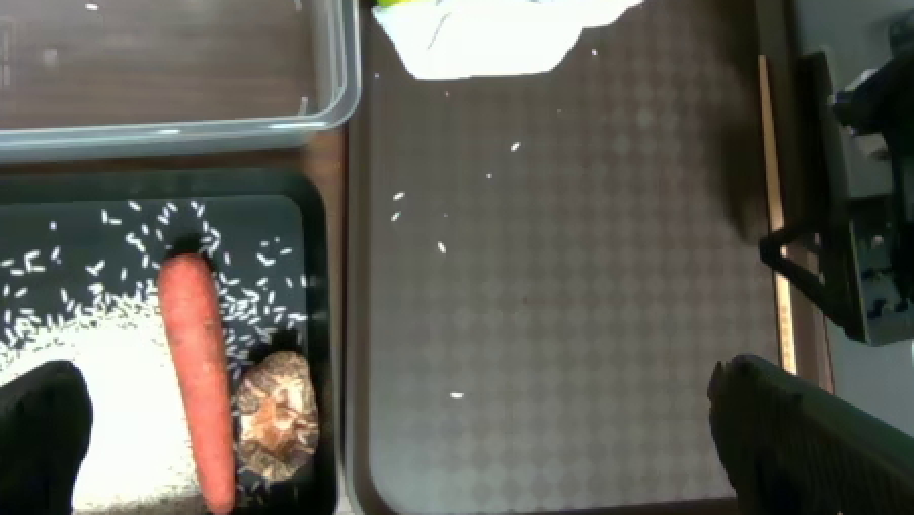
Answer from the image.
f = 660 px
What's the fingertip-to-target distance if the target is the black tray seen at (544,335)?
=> 314 millimetres
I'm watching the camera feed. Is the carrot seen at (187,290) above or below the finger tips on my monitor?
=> above
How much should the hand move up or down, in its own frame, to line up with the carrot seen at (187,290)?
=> 133 millimetres down
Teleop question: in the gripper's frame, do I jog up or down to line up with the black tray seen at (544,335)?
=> down
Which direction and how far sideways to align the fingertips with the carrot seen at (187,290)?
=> 108 millimetres left
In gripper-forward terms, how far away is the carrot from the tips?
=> 198 millimetres
